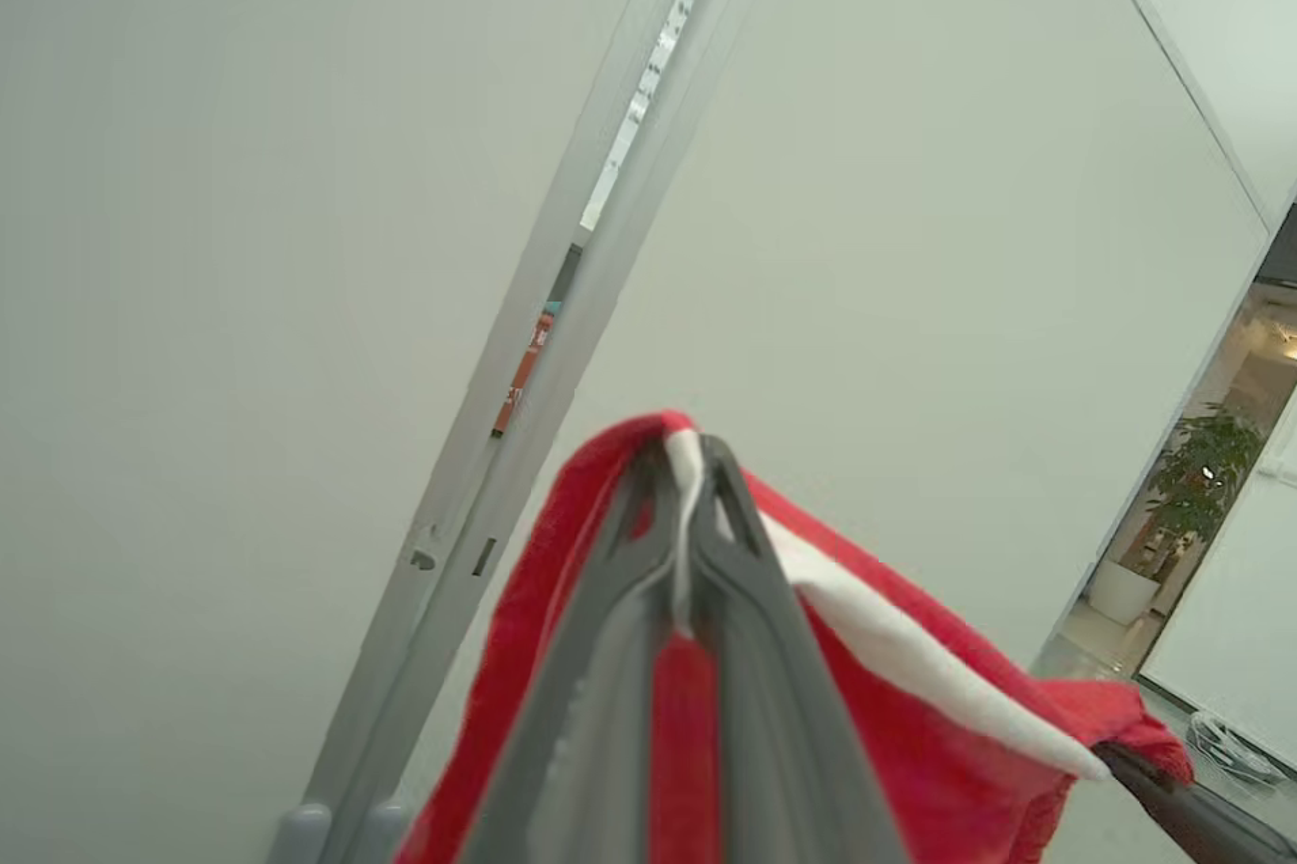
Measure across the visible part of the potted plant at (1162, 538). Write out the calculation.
True size ≈ 136.3 cm
Opposite edges: (1116, 620), (1234, 412)
Size in the image = sqrt((1234 - 1116)^2 + (620 - 412)^2) = 239 px
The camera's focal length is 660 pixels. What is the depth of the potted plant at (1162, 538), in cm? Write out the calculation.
Distance from the camera = focal length * true size / size in the image = 660 * 136.3 / 239 = 376.4 cm
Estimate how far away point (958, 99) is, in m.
0.603
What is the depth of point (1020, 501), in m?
0.878
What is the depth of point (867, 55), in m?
0.542
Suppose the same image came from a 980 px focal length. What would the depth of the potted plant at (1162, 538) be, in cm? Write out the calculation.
Distance from the camera = focal length * true size / size in the image = 980 * 136.3 / 239 = 558.9 cm
